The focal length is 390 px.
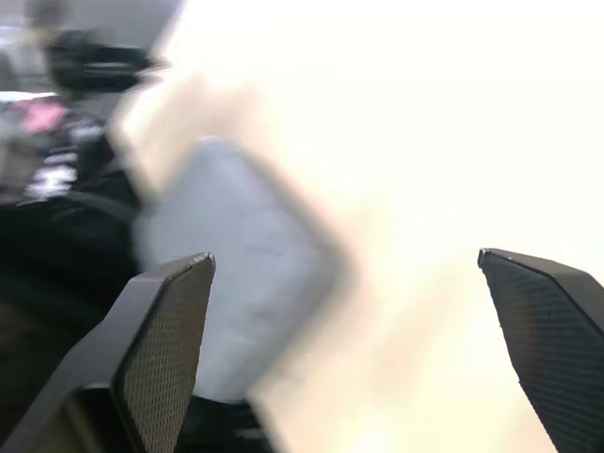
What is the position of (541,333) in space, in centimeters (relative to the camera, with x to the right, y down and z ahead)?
(4.7, 2.1, 7.5)

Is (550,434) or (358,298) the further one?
(358,298)

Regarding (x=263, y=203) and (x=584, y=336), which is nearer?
(x=584, y=336)

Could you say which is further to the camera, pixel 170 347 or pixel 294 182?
pixel 294 182

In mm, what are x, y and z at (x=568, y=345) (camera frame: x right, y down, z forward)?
(47, 21, 67)

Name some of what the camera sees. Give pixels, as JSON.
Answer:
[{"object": "case", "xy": [238, 276]}]

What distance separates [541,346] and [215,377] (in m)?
0.218

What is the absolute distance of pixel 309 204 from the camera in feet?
0.880

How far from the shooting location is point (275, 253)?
0.251m

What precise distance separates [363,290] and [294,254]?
5.1cm

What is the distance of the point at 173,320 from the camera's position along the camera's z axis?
7.4 centimetres

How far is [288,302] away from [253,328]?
0.098ft

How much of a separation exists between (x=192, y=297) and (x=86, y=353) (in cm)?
2.7

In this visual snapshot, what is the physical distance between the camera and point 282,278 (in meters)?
0.242

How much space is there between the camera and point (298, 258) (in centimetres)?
23.9

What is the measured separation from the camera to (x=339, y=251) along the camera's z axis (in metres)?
0.234

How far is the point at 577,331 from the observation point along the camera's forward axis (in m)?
0.065

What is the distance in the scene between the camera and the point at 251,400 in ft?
0.797
